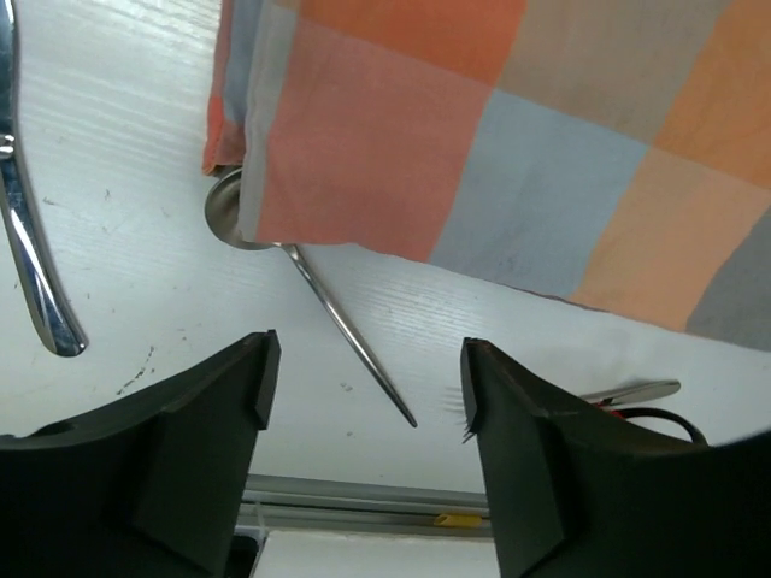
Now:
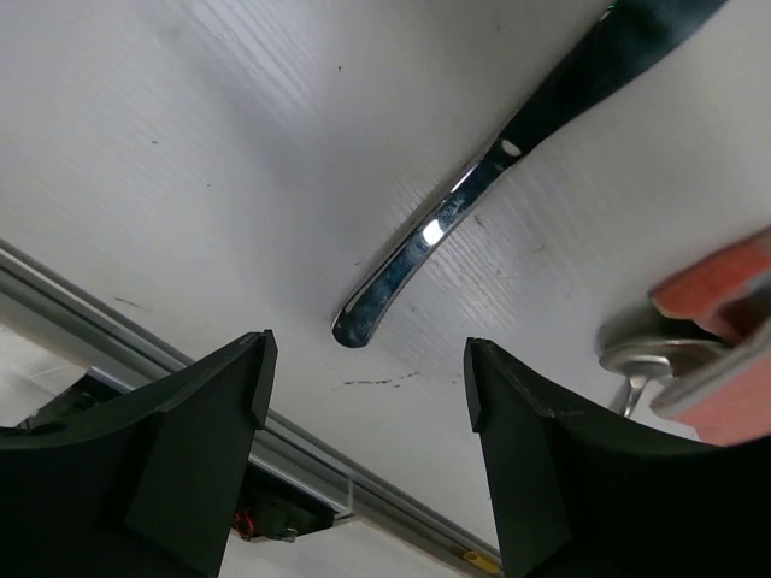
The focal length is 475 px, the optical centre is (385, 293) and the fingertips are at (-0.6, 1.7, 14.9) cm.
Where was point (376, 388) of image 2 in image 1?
[141, 382]
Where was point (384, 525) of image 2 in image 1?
[307, 527]
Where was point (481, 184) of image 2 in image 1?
[13, 175]
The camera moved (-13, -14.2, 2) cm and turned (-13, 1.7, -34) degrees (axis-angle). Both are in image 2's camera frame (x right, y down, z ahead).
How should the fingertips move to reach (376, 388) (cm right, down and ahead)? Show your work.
Match in image 1: (141, 382)
Lens distortion: small
With the camera's turn undone = (141, 382) rotated by (13, -1.7, 34) degrees = (142, 119)
Disparity in y = 119 - 388 = -269 px
Pixels from centre = 119 - 293 = -174 px
Depth = (focal length * move down - pixels from centre * move ahead) / disparity = (475 * (-14.2) - (-174) * 2) / (-269) = (-6745 - (-348)) / (-269) = -6397 / (-269) = 23.8 cm
Right of the camera = (x - centre x) * depth / focal length = (376 - 385) * 23.8 / 475 = -0.5 cm
Down from the camera = (y - centre y) * depth / focal length = (388 - 293) * 23.8 / 475 = 4.8 cm
Offset = (right, down, depth) - fingertips = (-0.5, 4.8, 23.8) - (-0.6, 1.7, 14.9) = (0.1, 3.1, 8.9) cm
Between the fingers? no
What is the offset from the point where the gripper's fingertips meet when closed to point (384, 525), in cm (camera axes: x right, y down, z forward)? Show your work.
Match in image 1: (307, 527)
Lens distortion: small
With the camera's turn undone = (307, 527) rotated by (13, -1.7, 34) degrees = (218, 331)
Disparity in y = 331 - 525 = -194 px
Pixels from centre = 331 - 293 = 38 px
Depth = (focal length * move down - pixels from centre * move ahead) / disparity = (475 * (-14.2) - 38 * 2) / (-194) = (-6745 - 76) / (-194) = -6821 / (-194) = 35.2 cm
Right of the camera: about 0.0 cm
Down from the camera: about 17.4 cm
Offset = (right, down, depth) - fingertips = (0.0, 17.4, 35.2) - (-0.6, 1.7, 14.9) = (0.6, 15.7, 20.3) cm
Between the fingers? no
